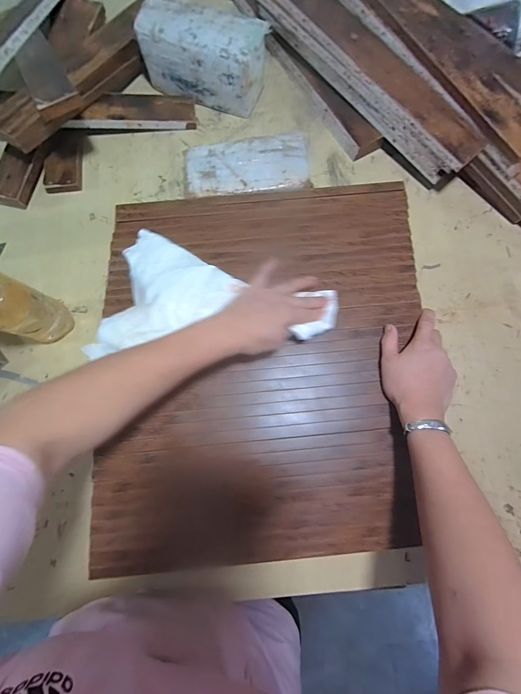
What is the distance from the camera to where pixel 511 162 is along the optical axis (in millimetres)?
461

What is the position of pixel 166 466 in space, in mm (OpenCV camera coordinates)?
(-125, 157, 386)

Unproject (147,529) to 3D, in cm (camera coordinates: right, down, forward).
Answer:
(-14.3, 23.1, 36.8)

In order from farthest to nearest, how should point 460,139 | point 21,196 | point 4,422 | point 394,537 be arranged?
point 21,196
point 460,139
point 394,537
point 4,422

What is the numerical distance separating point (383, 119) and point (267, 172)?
230 mm

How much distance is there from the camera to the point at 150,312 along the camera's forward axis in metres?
0.36

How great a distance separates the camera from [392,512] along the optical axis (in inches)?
14.54

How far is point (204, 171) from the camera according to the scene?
481 millimetres

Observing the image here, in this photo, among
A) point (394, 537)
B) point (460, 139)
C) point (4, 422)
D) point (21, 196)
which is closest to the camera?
point (4, 422)

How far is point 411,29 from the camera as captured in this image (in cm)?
45.4

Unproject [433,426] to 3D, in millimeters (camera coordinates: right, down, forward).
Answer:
(195, 90, 330)

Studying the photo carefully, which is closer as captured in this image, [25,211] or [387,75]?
[387,75]

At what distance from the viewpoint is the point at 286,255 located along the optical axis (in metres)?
0.44

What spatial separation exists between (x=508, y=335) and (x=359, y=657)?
1.45 metres

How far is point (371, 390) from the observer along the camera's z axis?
1.315 feet

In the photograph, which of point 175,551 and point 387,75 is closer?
point 175,551

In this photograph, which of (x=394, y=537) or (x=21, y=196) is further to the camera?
(x=21, y=196)

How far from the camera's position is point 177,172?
0.55 meters

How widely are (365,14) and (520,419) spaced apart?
0.69 meters

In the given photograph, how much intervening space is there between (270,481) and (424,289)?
40.3 cm

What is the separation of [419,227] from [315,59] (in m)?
0.36

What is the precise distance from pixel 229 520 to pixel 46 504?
0.28 meters

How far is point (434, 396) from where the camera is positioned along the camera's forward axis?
1.186ft
